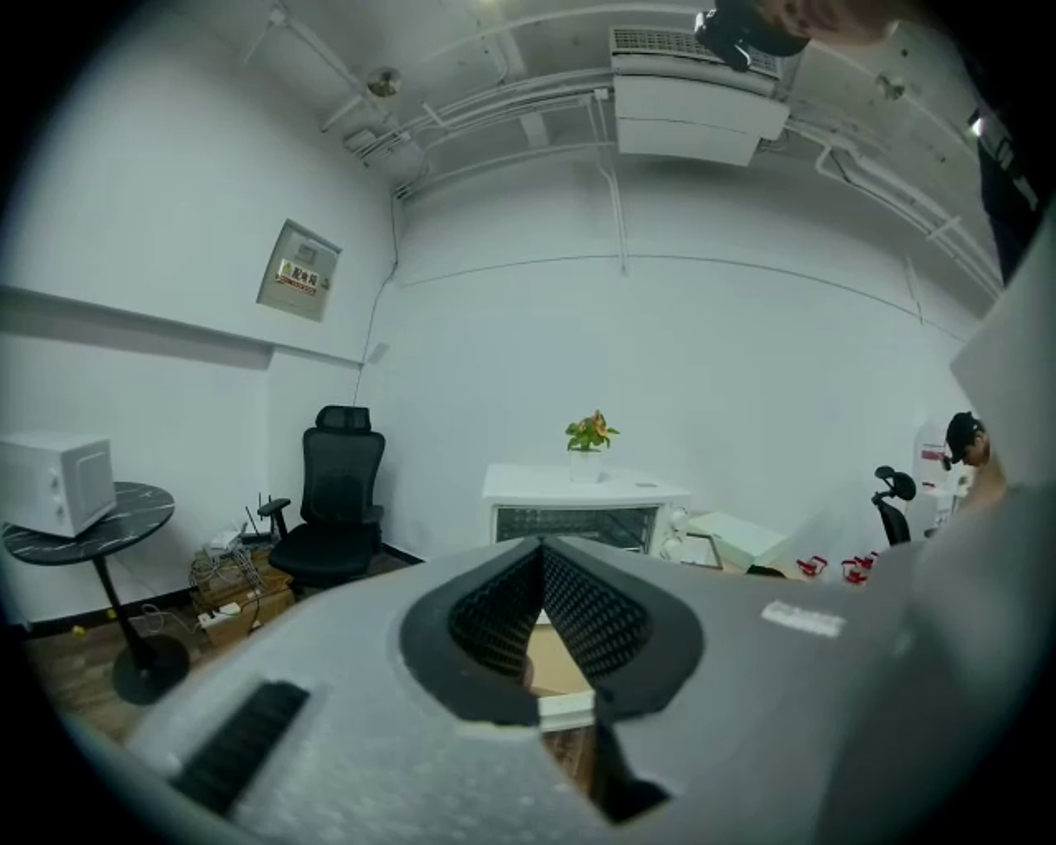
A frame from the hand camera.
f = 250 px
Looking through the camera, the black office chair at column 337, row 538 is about 41 inches away.
